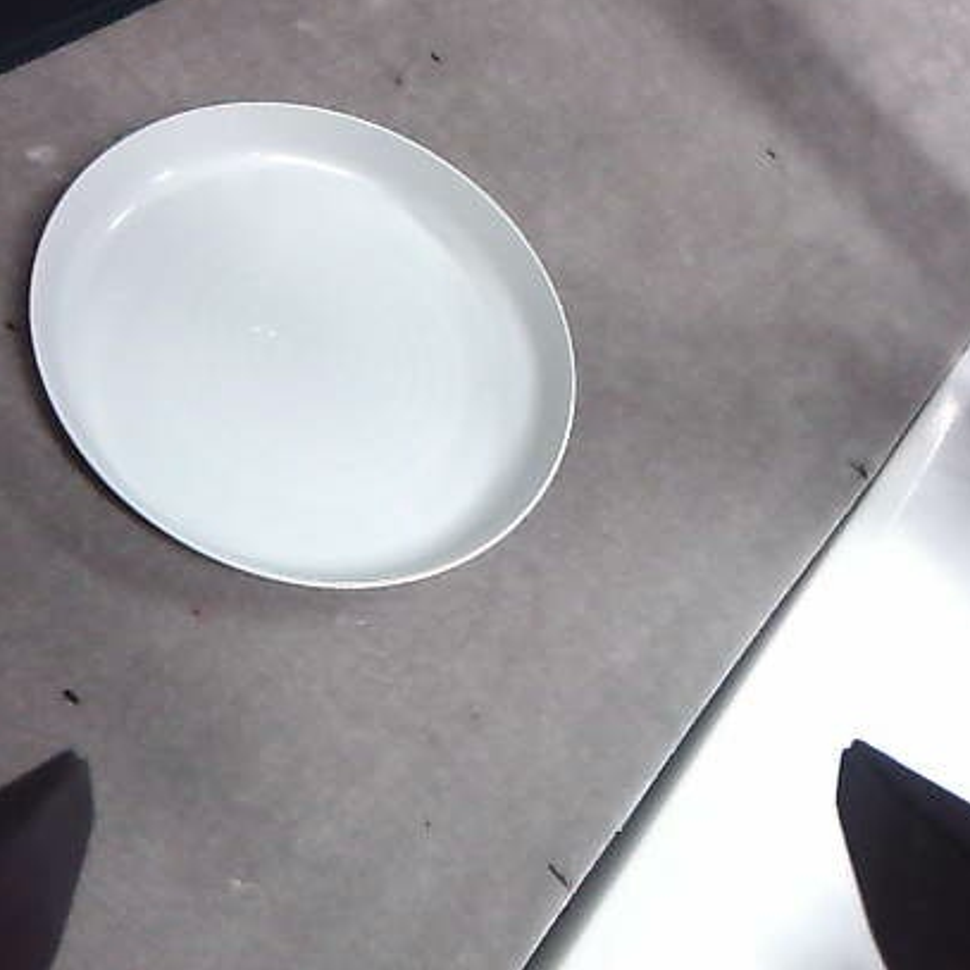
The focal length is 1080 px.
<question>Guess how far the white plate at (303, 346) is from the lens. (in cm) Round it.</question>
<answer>Estimated at 38 cm.</answer>
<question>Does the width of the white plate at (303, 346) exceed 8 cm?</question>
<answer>yes</answer>
